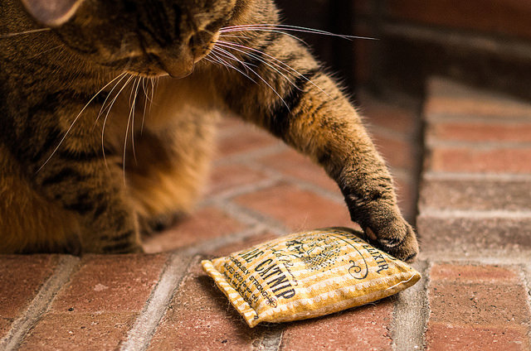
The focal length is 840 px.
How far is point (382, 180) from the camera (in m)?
0.500
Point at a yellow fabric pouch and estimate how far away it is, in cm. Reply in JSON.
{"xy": [308, 276], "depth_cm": 43.7}
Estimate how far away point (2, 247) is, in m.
0.548
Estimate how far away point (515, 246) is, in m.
0.503
